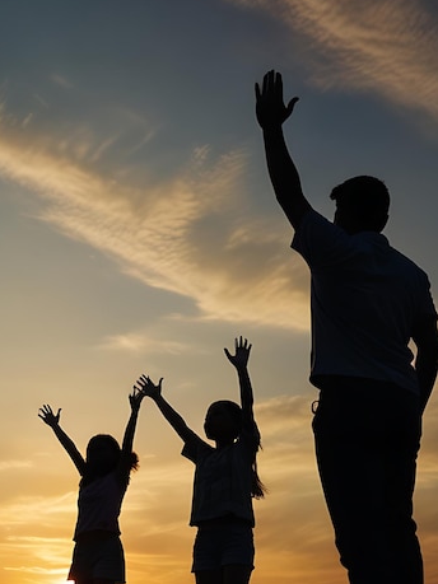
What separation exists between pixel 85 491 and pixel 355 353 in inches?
252

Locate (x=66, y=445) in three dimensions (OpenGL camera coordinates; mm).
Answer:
(-1776, -1799, -10653)

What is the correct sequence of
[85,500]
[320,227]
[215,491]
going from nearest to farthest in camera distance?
[320,227] < [215,491] < [85,500]

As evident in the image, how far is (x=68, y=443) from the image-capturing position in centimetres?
1067

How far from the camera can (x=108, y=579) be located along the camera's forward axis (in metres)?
9.83

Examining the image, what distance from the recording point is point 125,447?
1040 cm

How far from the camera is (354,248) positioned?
15.0 ft

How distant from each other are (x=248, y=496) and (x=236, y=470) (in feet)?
0.89

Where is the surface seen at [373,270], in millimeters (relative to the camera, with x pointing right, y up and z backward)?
(789, 110, -4664)

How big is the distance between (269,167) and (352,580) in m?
2.04

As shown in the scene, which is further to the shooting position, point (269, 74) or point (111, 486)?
point (111, 486)

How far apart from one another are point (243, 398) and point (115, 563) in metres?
2.76

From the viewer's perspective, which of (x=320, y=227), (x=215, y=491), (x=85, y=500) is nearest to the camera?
(x=320, y=227)

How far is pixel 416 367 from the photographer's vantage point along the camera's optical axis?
5158 millimetres

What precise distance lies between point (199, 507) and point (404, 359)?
4257 millimetres

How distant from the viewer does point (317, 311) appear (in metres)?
4.71

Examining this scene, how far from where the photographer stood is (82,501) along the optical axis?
1027 centimetres

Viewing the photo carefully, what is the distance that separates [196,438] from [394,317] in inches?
184

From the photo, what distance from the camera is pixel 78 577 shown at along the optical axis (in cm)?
999

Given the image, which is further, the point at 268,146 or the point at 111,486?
the point at 111,486

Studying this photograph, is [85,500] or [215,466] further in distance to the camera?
[85,500]

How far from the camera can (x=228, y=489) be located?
27.5 ft

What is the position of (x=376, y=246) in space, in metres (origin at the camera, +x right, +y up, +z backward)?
(0.82, 0.24, -4.79)
